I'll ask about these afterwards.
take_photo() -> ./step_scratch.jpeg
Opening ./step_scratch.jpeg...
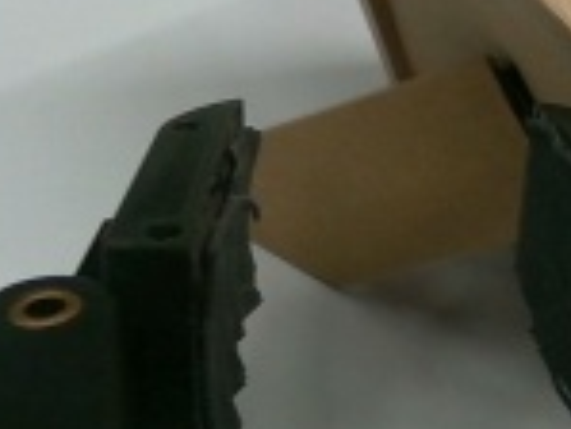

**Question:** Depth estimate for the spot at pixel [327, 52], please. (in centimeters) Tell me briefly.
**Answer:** Maybe 24.4 centimetres.

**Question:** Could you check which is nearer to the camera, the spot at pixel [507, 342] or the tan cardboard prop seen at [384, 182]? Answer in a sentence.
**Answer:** The tan cardboard prop seen at [384, 182] is in front.

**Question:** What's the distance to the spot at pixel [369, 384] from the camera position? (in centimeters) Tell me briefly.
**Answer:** Around 18.5 centimetres.

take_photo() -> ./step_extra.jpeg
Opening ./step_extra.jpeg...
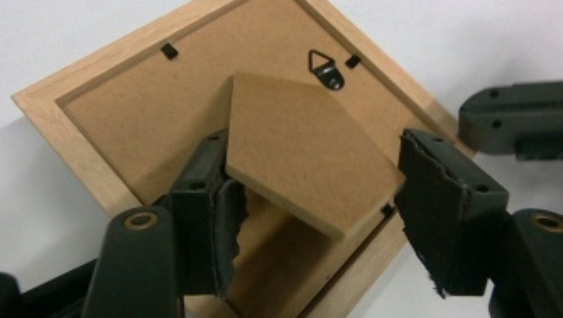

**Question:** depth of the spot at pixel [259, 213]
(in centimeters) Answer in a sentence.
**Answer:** I'd say 11.5 centimetres.

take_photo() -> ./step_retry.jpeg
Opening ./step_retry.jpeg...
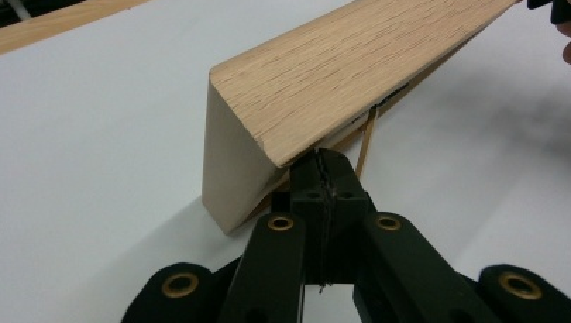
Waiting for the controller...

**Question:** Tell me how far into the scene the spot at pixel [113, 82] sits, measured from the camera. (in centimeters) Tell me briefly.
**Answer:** Roughly 25.2 centimetres from the viewpoint.

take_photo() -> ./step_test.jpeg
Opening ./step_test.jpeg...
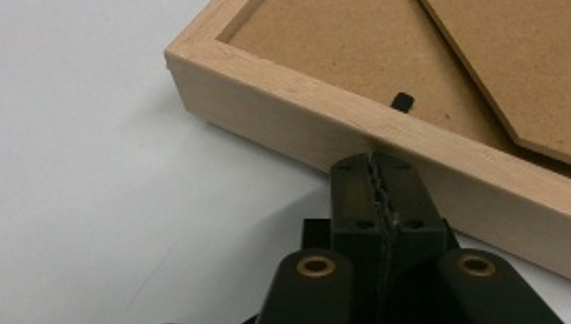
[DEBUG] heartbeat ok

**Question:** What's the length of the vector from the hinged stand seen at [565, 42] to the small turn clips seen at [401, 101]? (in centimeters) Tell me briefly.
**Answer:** Estimated: 4.4 centimetres.

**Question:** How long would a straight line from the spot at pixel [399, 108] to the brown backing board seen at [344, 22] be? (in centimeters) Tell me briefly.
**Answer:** Somewhere around 3.3 centimetres.

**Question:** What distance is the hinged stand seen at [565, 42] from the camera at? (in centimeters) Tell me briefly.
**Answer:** Somewhere near 10.7 centimetres.

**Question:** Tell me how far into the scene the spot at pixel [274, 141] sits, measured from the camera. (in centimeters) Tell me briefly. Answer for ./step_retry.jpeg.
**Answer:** Close to 7.1 centimetres.

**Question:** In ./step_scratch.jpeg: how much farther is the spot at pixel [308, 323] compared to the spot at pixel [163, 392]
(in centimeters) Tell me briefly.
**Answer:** By about 11.1 centimetres.

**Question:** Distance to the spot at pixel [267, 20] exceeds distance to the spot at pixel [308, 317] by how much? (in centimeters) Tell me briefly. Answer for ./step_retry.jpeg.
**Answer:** 16.7 centimetres behind.

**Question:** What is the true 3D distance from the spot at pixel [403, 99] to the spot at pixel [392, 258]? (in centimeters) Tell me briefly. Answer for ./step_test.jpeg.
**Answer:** Around 4.8 centimetres.

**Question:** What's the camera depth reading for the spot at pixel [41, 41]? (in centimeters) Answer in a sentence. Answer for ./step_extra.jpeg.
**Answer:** It's about 15.6 centimetres away.

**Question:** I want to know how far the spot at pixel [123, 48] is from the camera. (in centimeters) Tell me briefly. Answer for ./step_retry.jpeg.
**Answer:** 28.2 centimetres or so.

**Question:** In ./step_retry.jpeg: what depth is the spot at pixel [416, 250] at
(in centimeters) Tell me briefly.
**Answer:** 6.2 centimetres from the camera.

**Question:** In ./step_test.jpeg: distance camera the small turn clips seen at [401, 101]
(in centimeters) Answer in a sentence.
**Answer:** The depth is 10.5 centimetres.

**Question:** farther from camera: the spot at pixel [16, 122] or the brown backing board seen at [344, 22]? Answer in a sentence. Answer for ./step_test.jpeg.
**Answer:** The spot at pixel [16, 122] is deeper.

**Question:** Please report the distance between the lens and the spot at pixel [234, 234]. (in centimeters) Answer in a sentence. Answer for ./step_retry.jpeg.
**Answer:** It's roughly 17.2 centimetres from the lens.

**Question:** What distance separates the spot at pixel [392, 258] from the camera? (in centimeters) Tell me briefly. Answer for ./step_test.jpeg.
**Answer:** Somewhere near 6.9 centimetres.

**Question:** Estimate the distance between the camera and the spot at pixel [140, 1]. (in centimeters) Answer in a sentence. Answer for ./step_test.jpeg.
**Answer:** The spot at pixel [140, 1] sits about 17.3 centimetres away.

